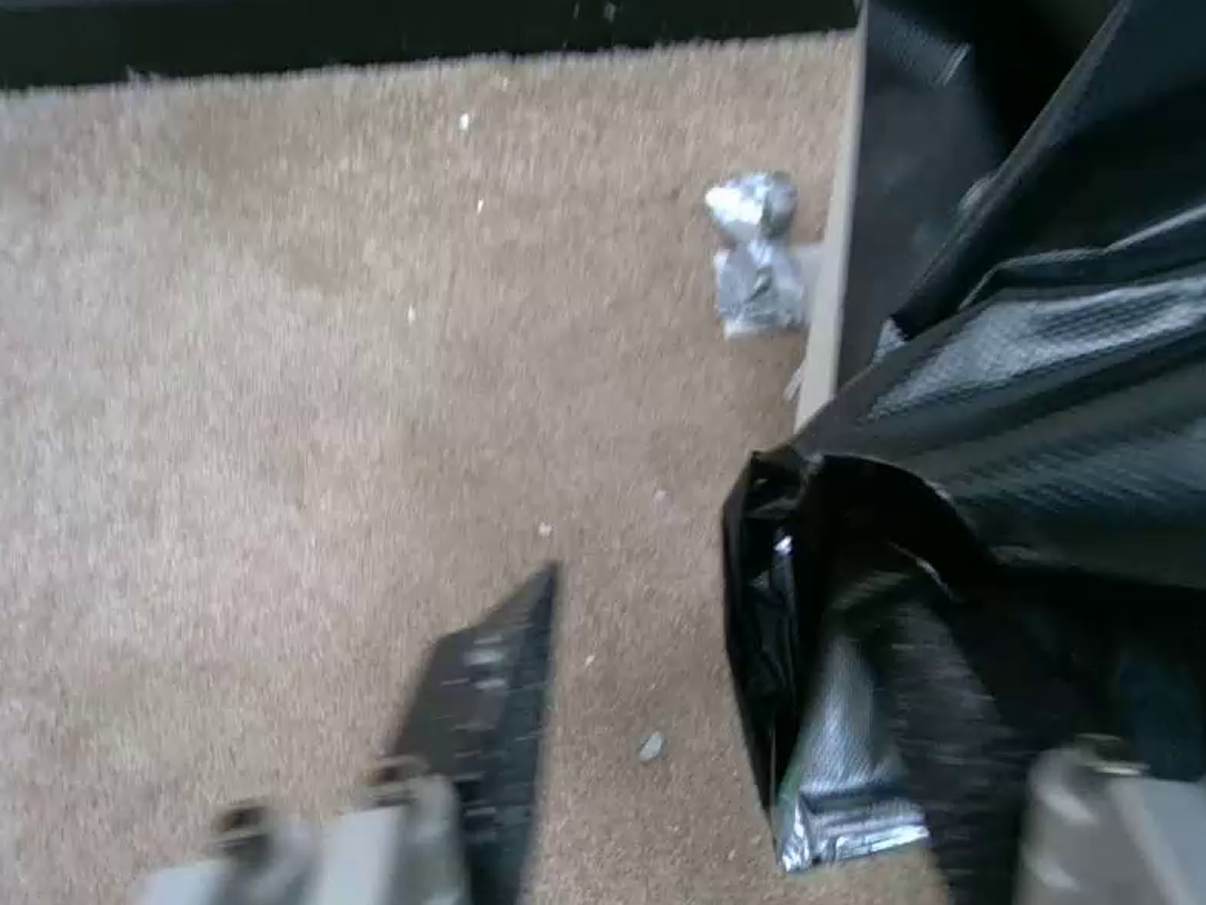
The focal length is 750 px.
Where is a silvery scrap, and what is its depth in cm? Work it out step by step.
Position in the image: (752, 253)
Edge pixels: (748, 173), (764, 330)
Size in the image = sqrt((764 - 748)^2 + (330 - 173)^2) = 158 px
True size ≈ 10.1 cm
Distance from the camera = focal length * true size / size in the image = 750 * 10.1 / 158 = 47.9 cm
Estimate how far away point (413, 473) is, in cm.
44.5
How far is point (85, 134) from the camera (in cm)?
52.2
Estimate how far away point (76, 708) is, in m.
0.406
